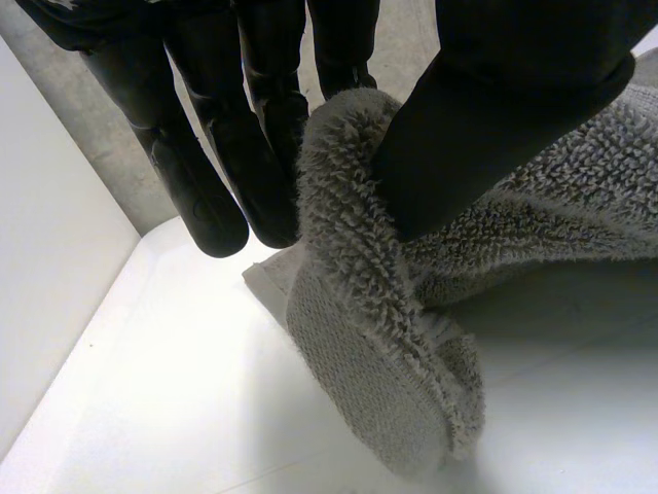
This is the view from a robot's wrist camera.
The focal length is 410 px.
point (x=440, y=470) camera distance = 6.7 inches
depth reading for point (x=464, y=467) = 6.6 inches
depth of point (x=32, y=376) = 14.2 inches
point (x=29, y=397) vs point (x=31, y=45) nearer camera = Point (x=29, y=397)
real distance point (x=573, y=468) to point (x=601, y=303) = 3.7 inches
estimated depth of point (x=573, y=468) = 6.1 inches
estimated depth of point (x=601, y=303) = 8.3 inches
